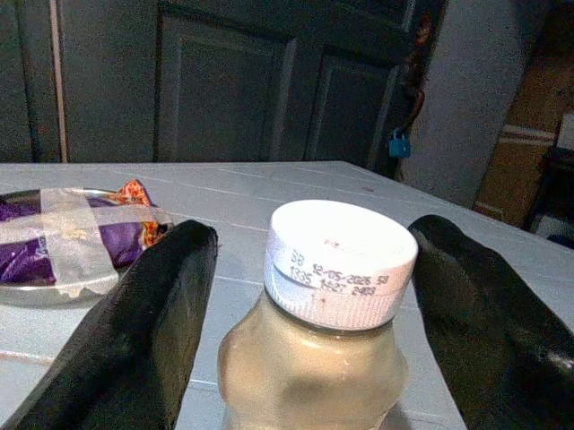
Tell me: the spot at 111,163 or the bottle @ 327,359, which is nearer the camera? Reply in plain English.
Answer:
The bottle @ 327,359, by the look of it.
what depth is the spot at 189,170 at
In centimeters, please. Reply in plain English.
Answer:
Maybe 59.3 centimetres.
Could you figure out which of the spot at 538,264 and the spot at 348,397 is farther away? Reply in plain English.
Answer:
That would be the spot at 538,264.
